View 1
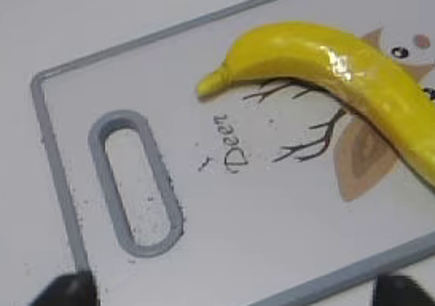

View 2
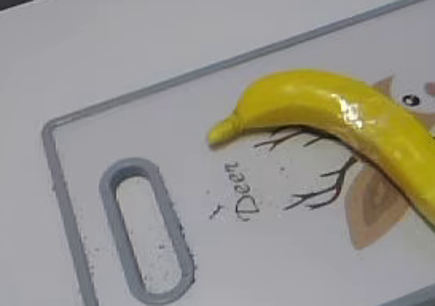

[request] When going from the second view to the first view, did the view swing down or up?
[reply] Down.
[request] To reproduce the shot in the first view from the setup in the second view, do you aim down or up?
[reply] Down.
